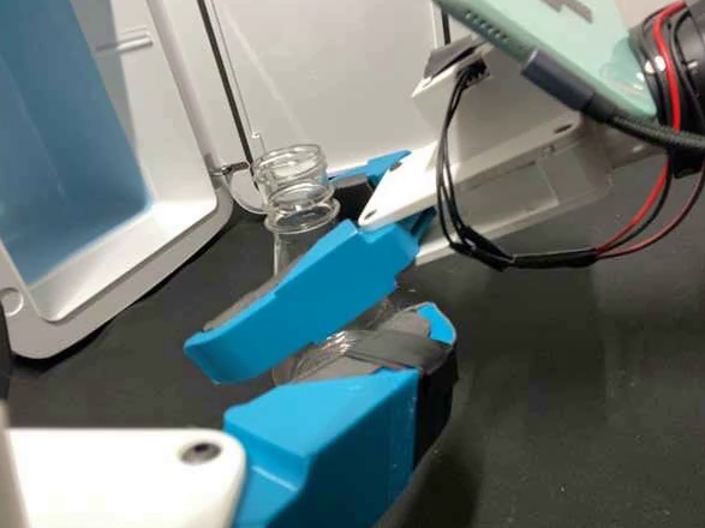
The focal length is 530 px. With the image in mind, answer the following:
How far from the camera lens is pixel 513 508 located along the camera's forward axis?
22.0cm

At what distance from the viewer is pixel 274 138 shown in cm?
54.0

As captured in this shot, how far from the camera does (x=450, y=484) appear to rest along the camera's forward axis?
235mm

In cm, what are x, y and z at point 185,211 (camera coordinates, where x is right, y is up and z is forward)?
(-17.0, 5.3, 54.9)

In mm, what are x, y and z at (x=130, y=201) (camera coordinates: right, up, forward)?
(-240, 68, 585)

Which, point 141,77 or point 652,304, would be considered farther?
point 141,77

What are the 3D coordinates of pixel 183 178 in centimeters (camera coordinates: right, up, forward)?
(-17.3, 8.8, 55.0)

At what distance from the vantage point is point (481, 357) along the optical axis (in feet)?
1.003

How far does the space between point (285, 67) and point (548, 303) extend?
0.330 meters

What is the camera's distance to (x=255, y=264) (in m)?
0.478

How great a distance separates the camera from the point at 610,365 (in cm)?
28.0

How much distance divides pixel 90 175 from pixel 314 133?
0.839 ft

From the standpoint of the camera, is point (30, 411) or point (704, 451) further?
point (30, 411)

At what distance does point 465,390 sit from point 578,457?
65 mm

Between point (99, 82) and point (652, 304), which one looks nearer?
point (652, 304)

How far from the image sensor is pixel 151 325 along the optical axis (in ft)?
1.363

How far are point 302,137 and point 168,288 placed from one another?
0.199 metres

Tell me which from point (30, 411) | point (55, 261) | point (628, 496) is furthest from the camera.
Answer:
point (55, 261)

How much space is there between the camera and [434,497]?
0.231 meters

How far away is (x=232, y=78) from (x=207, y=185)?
0.352 ft

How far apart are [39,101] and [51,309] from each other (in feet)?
0.930

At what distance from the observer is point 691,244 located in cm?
36.5

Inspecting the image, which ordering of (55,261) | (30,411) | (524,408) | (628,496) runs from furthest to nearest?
(55,261), (30,411), (524,408), (628,496)
